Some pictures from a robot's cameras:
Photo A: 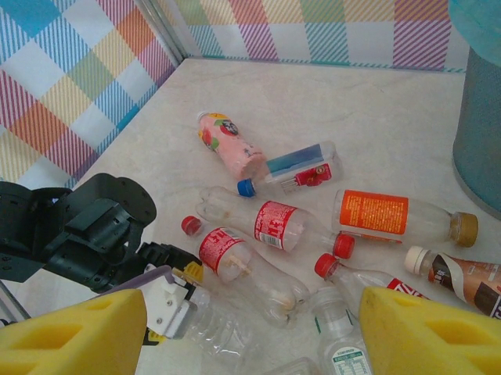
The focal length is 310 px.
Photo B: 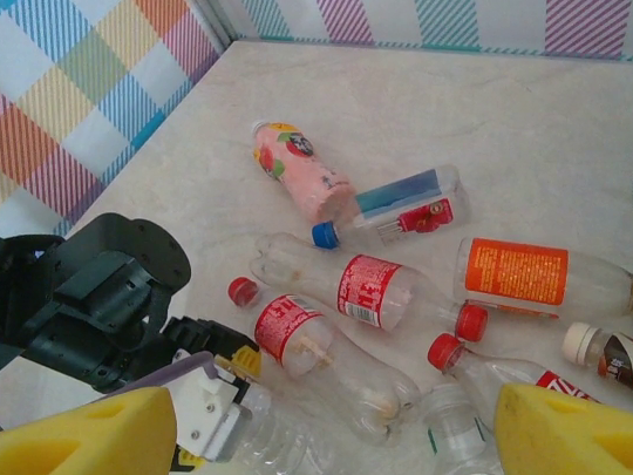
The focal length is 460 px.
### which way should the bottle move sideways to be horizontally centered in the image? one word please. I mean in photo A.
Left

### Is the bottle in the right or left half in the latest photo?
Right

